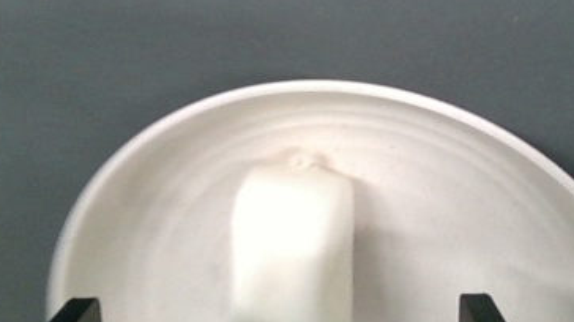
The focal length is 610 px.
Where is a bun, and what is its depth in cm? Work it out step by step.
Pixel: (292, 262)
Opposite edges: (231, 265), (353, 267)
Apparent size = √((353 − 231)² + (267 − 265)²) = 122 px
Real size ≈ 3.9 cm
Distance = focal length × real size ÷ apparent size = 610 × 3.9 ÷ 122 = 19.5 cm
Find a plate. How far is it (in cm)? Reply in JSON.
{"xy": [571, 239], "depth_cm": 18.5}
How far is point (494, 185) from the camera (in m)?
0.190
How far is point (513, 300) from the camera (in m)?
0.201
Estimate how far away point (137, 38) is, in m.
0.207
